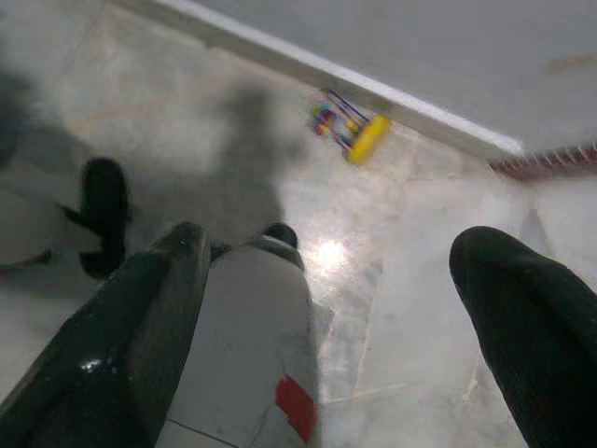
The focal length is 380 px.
Prompt: Between the baseboard seen at (326, 70) and the yellow tag seen at (351, 127), how far is it?
Response: 4.0 inches

Prompt: Who is nearer to the camera, pixel (201, 288) or the baseboard seen at (326, 70)?
Response: pixel (201, 288)

Prompt: Pixel (504, 53) vs the yellow tag seen at (351, 127), which is nearer the lens?
Response: pixel (504, 53)

Prompt: Could you tell me how far apart pixel (504, 53) and pixel (58, 29) really are?
Response: 25.3 inches

Prompt: Does the camera see pixel (419, 190) from a shorter distance than pixel (427, 90)? Reply YES or NO.
Response: NO

Prompt: pixel (162, 316) further from lens than pixel (473, 201)
Reply YES or NO.
Response: NO

